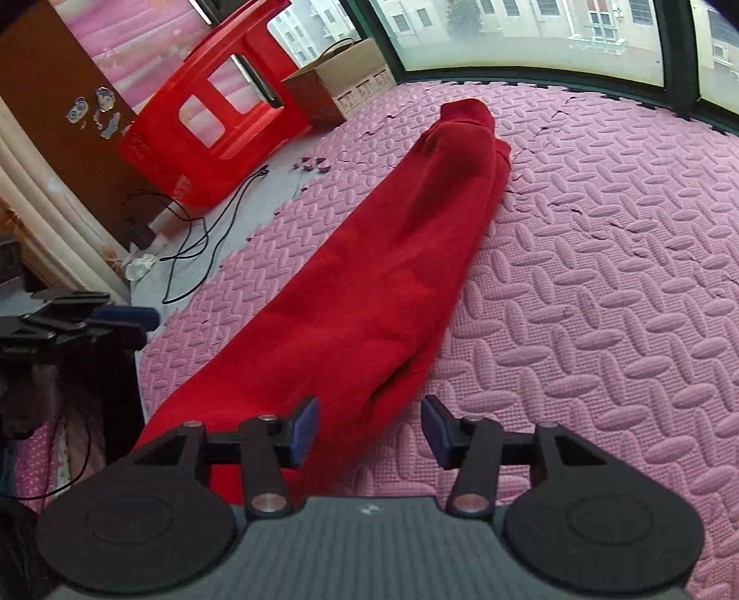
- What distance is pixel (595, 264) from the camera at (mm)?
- Its depth is about 211 millimeters.
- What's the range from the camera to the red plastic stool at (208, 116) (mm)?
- 852 millimeters.
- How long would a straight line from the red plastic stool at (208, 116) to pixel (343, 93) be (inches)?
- It comes to 21.9 inches.
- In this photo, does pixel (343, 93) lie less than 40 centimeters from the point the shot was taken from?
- no
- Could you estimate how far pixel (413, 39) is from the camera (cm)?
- Its depth is about 54.4 centimeters.
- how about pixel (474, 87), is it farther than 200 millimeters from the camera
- yes
